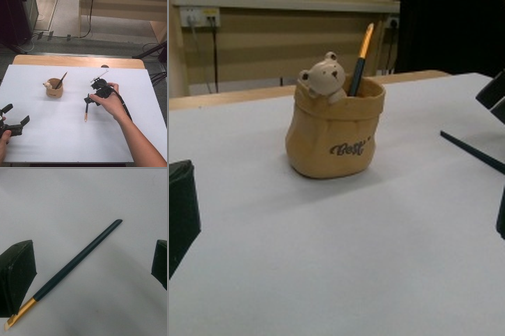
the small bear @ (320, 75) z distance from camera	0.219 metres
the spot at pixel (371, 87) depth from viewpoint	0.285 metres
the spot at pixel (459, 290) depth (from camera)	0.193 metres
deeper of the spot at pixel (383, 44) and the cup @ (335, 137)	The spot at pixel (383, 44)
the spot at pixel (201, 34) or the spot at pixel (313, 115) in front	The spot at pixel (313, 115)
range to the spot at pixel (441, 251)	0.219 metres
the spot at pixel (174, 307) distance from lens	0.157 metres
